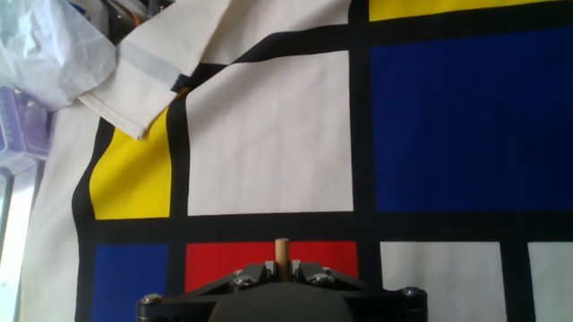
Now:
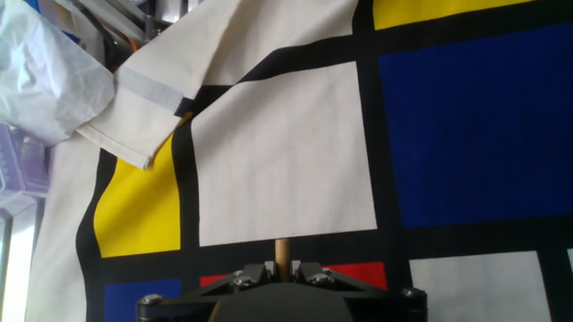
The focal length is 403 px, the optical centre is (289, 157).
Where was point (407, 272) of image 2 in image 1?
[378, 253]
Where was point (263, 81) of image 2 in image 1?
[257, 64]
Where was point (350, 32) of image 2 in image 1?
[345, 22]
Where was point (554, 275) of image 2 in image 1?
[514, 267]
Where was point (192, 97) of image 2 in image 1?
[189, 74]
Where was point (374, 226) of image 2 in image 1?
[351, 208]
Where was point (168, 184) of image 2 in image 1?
[161, 155]
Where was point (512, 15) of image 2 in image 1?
[501, 16]
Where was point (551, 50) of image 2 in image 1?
[535, 53]
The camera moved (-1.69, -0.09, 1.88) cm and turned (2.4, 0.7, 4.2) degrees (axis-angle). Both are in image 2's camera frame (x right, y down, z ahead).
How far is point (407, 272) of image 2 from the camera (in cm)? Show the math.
In image 1: (378, 253)
Lens distortion: small
With the camera's turn undone = (378, 253) rotated by (-2.4, -0.7, -4.2) degrees = (381, 264)
Shift in x = 381 - 407 = -26 px
Pixels from centre = 381 - 289 = 92 px
Depth = (focal length × move right - pixels from centre × move ahead) / shift = (403 × (-1.69) - 92 × 1.88) / (-26) = (-681.07 - 172.96) / (-26) = -854.03 / (-26) = 32.8 cm
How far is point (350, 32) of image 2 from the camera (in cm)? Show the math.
In image 1: (345, 22)
Lens distortion: small
With the camera's turn undone = (345, 22) rotated by (-2.4, -0.7, -4.2) degrees = (330, 37)
Shift in x = 330 - 350 = -20 px
Pixels from centre = 330 - 289 = 41 px
Depth = (focal length × move right - pixels from centre × move ahead) / shift = (403 × (-1.69) - 41 × 1.88) / (-20) = (-681.07 - 77.08) / (-20) = -758.15 / (-20) = 37.9 cm
